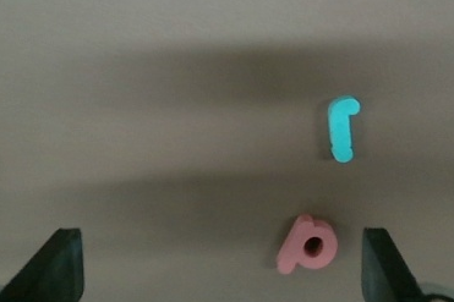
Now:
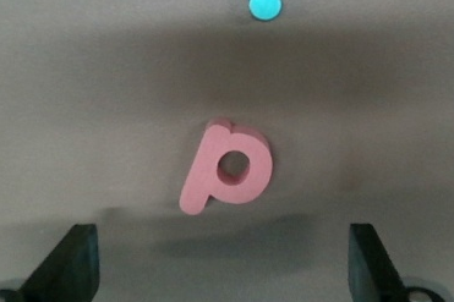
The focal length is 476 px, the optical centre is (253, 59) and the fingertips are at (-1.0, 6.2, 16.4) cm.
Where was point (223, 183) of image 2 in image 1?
[306, 256]
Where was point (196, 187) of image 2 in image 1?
[288, 257]
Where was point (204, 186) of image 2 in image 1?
[294, 257]
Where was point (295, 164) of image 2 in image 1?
[351, 246]
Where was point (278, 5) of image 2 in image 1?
[351, 155]
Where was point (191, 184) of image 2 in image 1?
[285, 255]
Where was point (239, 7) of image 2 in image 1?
[326, 152]
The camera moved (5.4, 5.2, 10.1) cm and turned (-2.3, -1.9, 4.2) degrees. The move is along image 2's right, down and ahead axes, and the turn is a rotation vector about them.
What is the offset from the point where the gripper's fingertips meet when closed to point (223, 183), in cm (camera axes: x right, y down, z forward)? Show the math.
In image 1: (306, 256)
Lens distortion: small
Corrected for the turn = (306, 256) rotated by (2.3, 1.9, -4.2) degrees = (335, 230)
Parallax in x = 335 - 223 = 112 px
Pixels from centre = 335 - 253 = 82 px
Depth = (focal length · move right - pixels from centre · move ahead) / parallax = (476 · 5.4 - 82 · 10.1) / 112 = (2570.4 - 828.2) / 112 = 1742.2 / 112 = 15.6 cm
Right of the camera = (x - centre x) · depth / focal length = (223 - 253) · 15.6 / 476 = -1.0 cm
Down from the camera = (y - centre y) · depth / focal length = (183 - 59) · 15.6 / 476 = 4.1 cm
From the fingertips = (right, down, depth) - fingertips = (-1.0, 4.1, 15.6) - (-1.0, 6.2, 16.4) = (0.0, -2.1, -0.8) cm
Between the fingers? no
